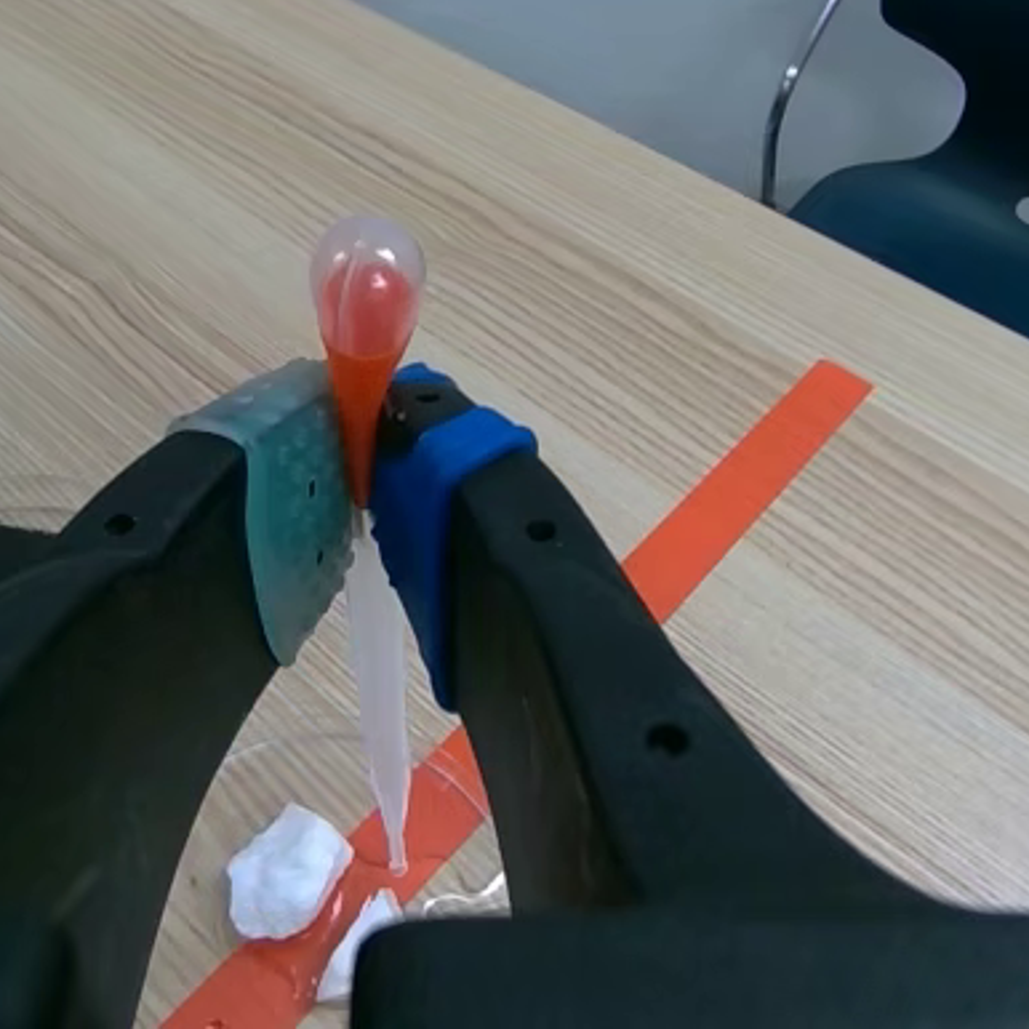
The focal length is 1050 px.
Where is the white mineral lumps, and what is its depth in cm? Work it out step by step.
Pixel: (291, 873)
Edge pixels: (233, 928), (335, 826)
Size in the image = √((335 - 233)² + (928 - 826)²) = 144 px
Real size ≈ 2.9 cm
Depth = focal length × real size / size in the image = 1050 × 2.9 / 144 = 21.1 cm
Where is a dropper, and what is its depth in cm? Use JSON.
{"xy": [369, 310], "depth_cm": 9.3}
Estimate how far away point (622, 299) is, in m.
0.373
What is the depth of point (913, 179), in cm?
93.4
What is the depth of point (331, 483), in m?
0.114
